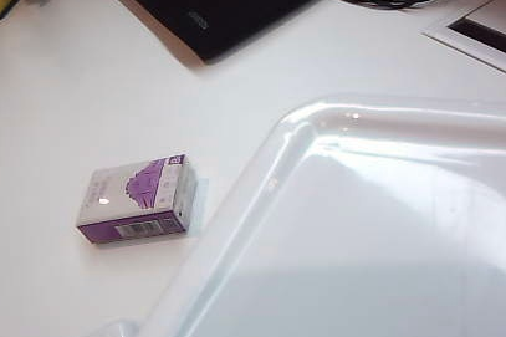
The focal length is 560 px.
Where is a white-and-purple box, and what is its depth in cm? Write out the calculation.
Position in the image: (133, 200)
Endpoints: (81, 208), (194, 191)
Size in the image = √((194 - 81)² + (208 - 191)²) = 114 px
Real size ≈ 8.0 cm
Distance = focal length · real size / size in the image = 560 · 8.0 / 114 = 39.3 cm
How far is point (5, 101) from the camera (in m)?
0.63
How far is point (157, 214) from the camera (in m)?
0.37
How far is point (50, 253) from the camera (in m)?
0.42
